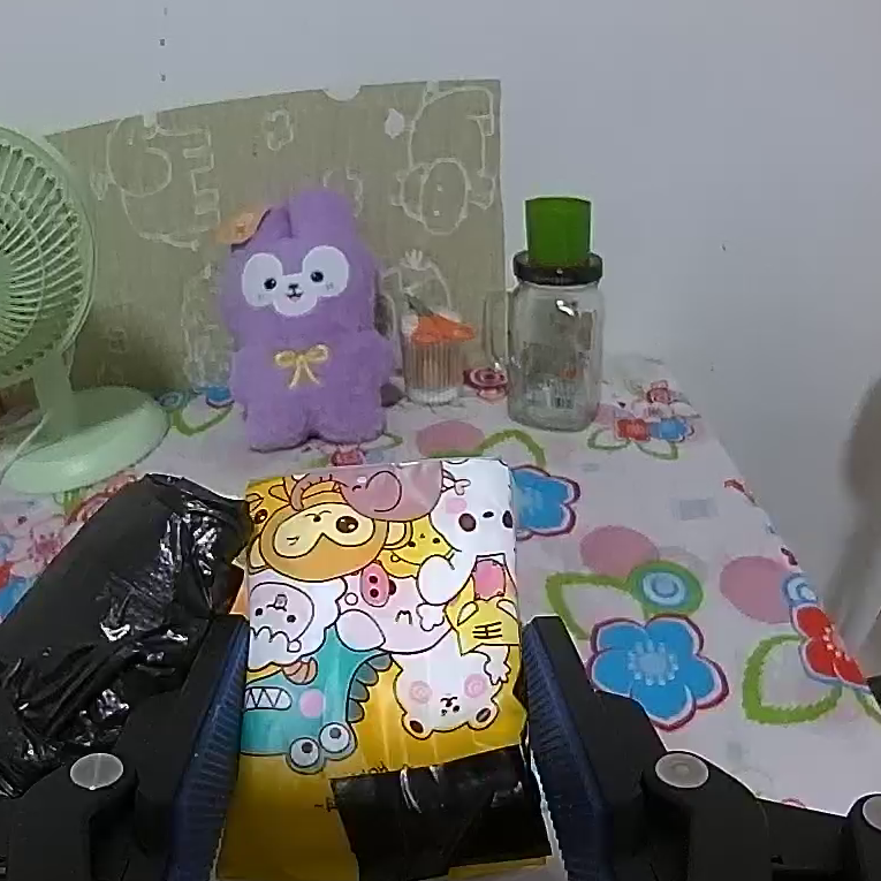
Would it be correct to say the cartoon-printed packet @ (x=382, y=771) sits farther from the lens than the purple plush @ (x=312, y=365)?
No.

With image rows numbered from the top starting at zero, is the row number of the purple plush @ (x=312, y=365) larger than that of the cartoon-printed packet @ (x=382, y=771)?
No.

